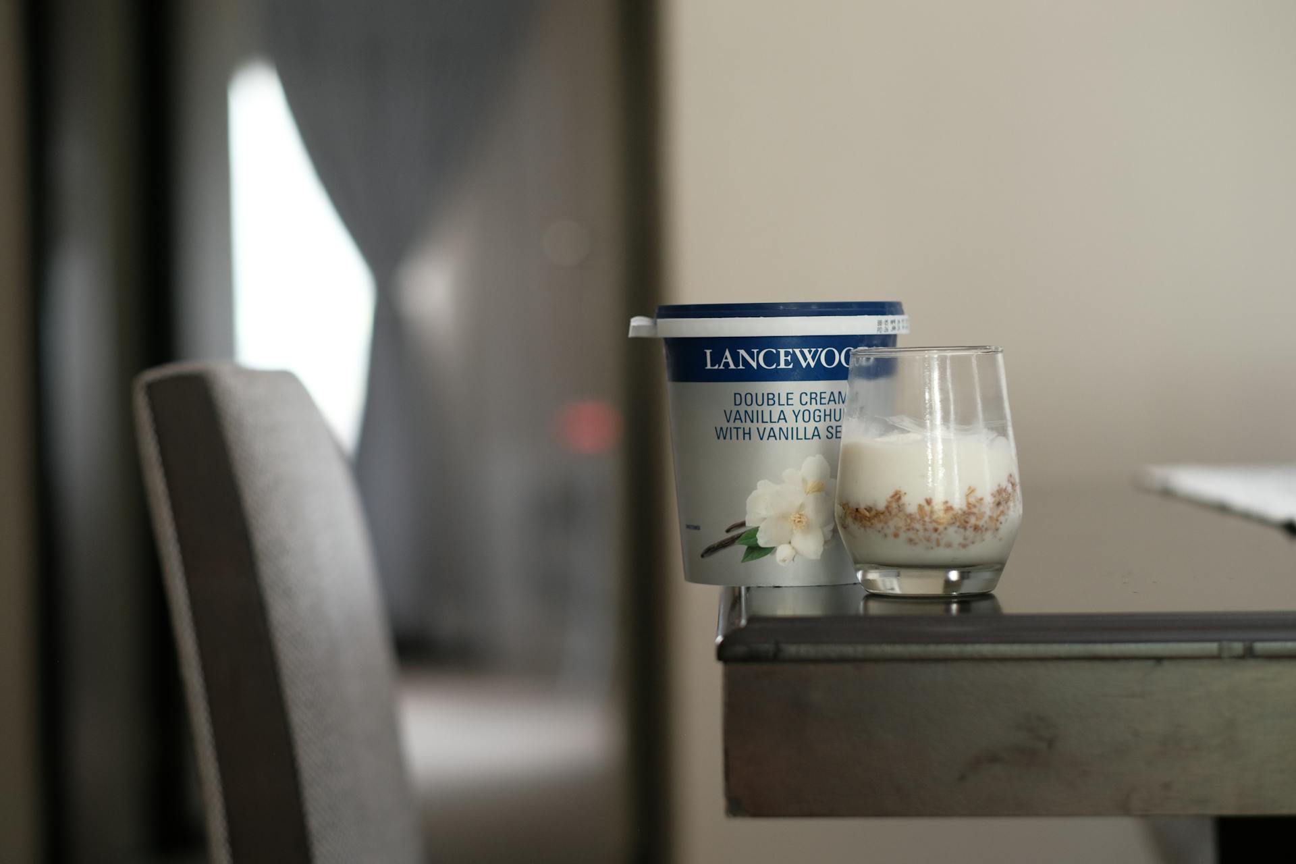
Before the grasp: does the clear glass tumbler fit within a 5 cm grip aperture? Reply YES or NO.
Answer:
NO
What is the length of the yogurt container at its widest or tallest, whichever is longer (centimeters)?
Answer:
13.3
What is the true length of the glass rim, not its size in pixels (centimeters)?
Answer:
6.9
Edge to edge, how wide is the white yogurt in glass (centimeters)?
Answer:
8.0
Need the blue plastic lid's length. Give it in centimeters.
Answer:
11.7
